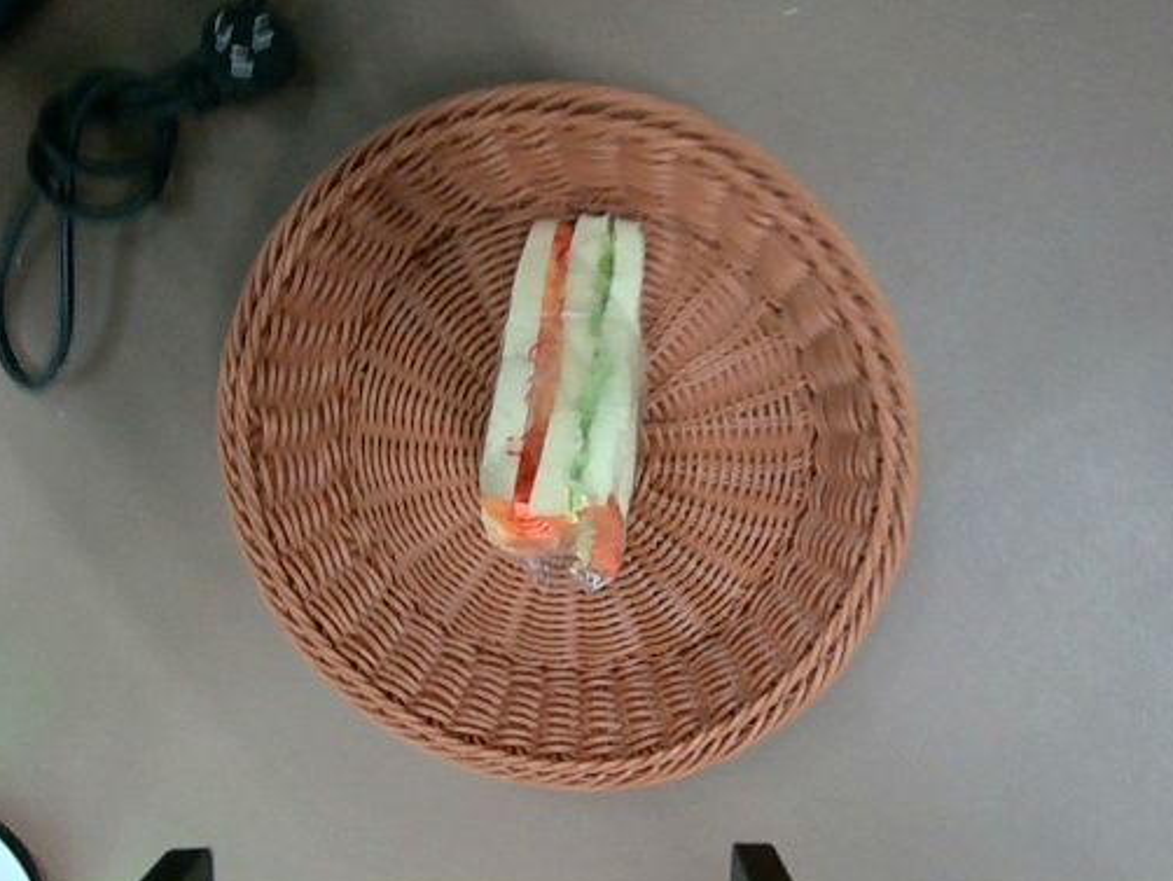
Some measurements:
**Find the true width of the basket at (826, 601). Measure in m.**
0.290 m

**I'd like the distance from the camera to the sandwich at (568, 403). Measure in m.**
0.318 m

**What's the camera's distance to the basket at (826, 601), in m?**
0.378 m

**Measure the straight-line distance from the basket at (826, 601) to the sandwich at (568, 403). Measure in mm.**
144 mm

